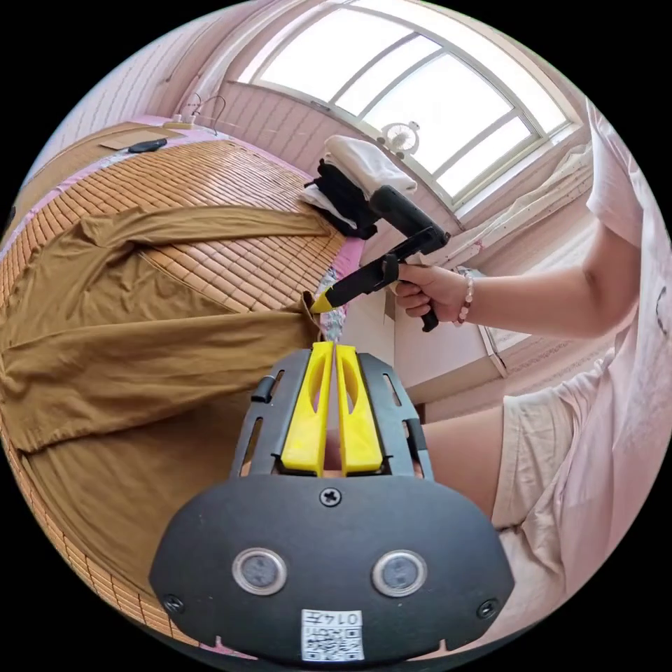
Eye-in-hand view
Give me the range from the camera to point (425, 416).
around 137.1 centimetres

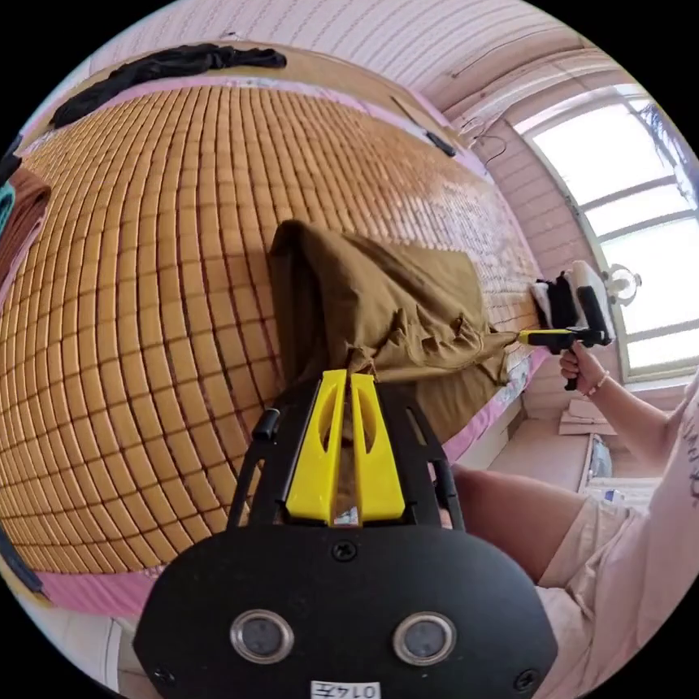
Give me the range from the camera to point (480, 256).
around 62.9 centimetres

